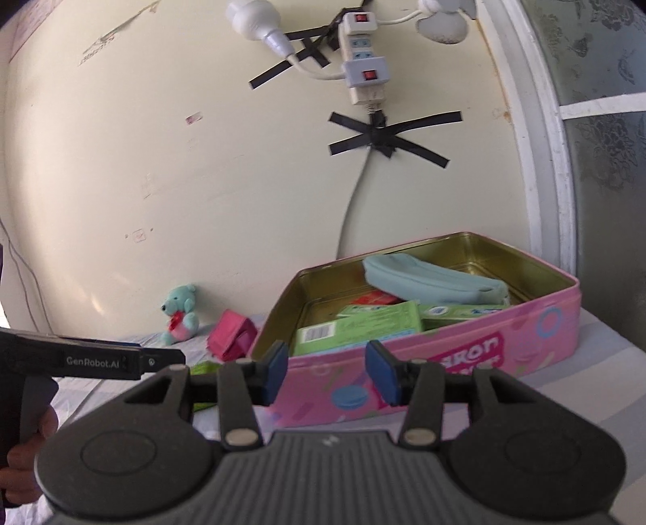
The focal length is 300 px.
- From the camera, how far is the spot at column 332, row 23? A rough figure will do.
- 14 inches
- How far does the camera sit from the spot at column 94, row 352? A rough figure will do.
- 5 inches
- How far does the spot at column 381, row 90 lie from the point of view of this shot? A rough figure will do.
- 15 inches
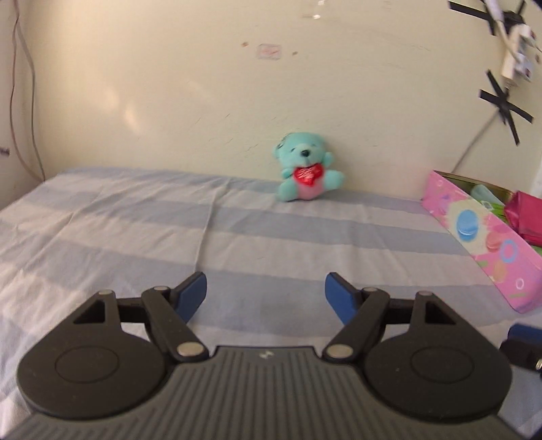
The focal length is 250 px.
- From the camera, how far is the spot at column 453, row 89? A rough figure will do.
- 13 inches
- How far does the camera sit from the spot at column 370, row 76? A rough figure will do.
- 13 inches
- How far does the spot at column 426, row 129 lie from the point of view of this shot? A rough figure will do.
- 14 inches
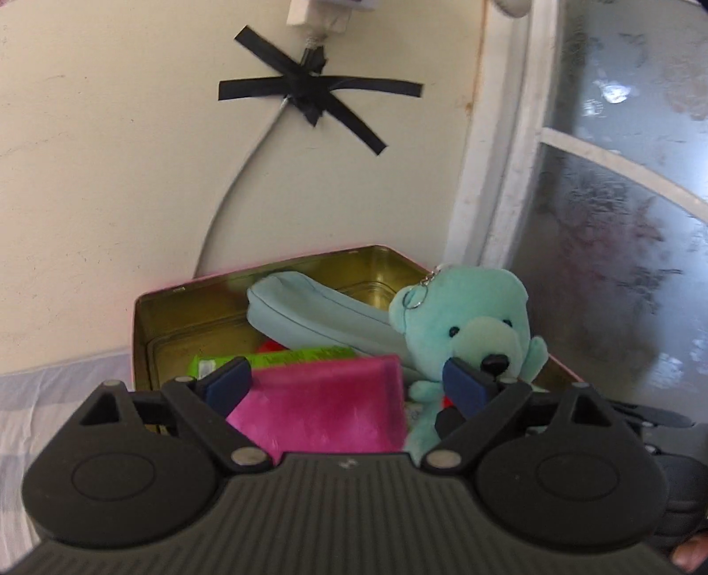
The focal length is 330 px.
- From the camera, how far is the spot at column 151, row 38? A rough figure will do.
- 7 inches
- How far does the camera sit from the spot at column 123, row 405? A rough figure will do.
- 3 inches
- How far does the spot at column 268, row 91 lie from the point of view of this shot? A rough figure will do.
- 10 inches
